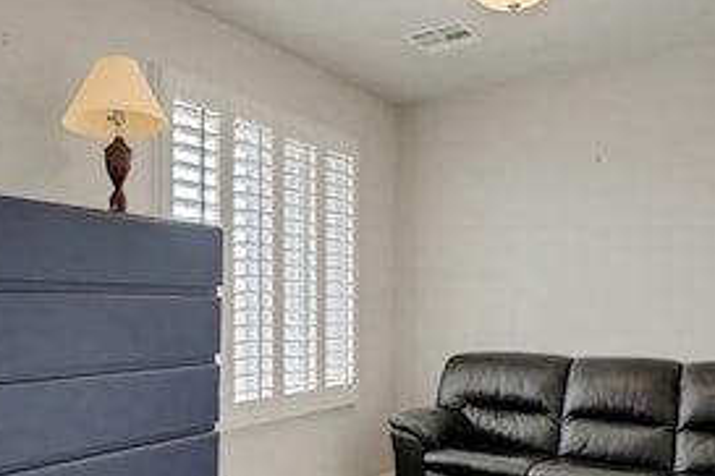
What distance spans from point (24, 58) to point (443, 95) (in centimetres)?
291

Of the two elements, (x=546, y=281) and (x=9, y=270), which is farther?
(x=546, y=281)

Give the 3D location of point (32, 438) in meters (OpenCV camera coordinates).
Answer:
(-0.92, 0.57, 1.85)

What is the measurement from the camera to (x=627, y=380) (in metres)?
3.83

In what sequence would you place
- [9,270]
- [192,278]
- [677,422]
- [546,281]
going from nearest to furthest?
1. [9,270]
2. [192,278]
3. [677,422]
4. [546,281]

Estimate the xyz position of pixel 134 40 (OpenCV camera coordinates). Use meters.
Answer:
(-0.96, -0.83, 2.99)

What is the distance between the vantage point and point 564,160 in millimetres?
4455

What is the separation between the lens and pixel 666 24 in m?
3.80

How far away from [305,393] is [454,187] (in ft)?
5.84

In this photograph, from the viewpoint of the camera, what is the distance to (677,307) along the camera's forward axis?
410 cm

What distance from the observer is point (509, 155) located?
4.63 metres

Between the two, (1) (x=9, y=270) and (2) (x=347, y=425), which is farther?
(2) (x=347, y=425)

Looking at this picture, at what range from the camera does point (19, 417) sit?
1814 millimetres

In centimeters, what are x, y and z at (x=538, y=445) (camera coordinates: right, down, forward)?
(95, 114, 386)

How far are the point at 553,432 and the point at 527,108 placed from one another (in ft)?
6.49

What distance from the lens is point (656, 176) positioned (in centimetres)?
422

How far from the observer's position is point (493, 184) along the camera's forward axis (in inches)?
184

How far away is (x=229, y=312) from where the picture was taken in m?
3.33

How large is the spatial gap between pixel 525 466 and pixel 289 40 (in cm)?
247

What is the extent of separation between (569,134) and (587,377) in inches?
57.6

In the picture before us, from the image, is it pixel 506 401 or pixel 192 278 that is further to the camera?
pixel 506 401

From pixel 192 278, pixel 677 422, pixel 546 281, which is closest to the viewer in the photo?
pixel 192 278

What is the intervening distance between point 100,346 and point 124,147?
0.69 m
